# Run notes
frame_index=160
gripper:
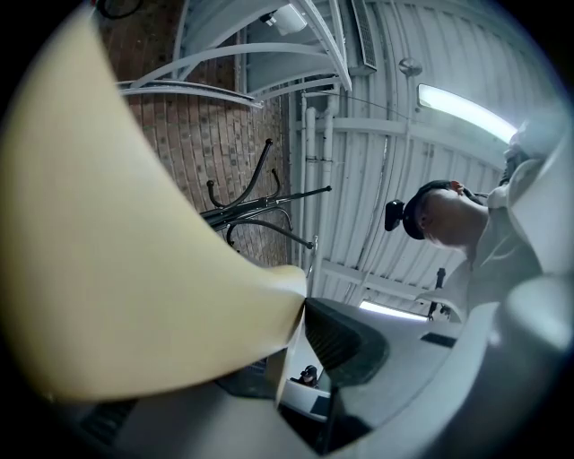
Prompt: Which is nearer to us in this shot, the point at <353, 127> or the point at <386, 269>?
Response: the point at <353, 127>

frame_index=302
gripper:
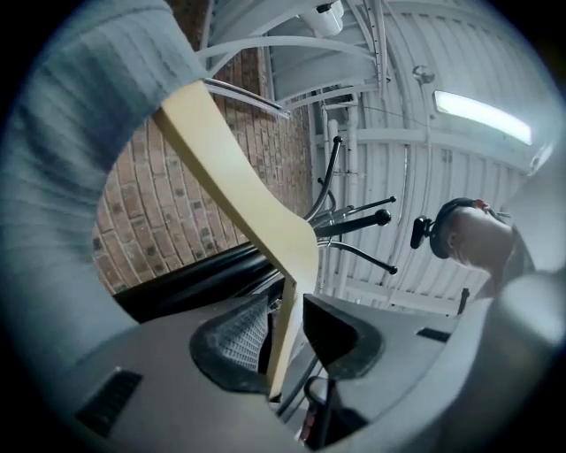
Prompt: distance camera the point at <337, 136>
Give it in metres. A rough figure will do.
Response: roughly 0.3 metres

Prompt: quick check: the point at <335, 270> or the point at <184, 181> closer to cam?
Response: the point at <184, 181>

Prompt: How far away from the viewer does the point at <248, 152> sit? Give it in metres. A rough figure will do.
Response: roughly 0.7 metres

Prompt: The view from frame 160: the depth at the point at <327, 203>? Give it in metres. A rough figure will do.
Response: roughly 1.4 metres

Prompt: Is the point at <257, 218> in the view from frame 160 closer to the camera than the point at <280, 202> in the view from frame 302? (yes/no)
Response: no

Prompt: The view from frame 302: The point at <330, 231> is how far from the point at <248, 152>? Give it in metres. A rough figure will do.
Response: roughly 0.7 metres

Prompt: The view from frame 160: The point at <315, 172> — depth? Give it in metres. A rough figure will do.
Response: roughly 1.3 metres

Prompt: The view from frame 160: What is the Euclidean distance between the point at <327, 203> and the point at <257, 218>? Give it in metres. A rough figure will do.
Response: roughly 0.7 metres

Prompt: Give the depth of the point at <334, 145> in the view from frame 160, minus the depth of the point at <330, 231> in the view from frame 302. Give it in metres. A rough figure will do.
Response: 1.2 metres

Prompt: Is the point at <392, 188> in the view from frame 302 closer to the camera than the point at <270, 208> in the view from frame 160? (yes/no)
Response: no

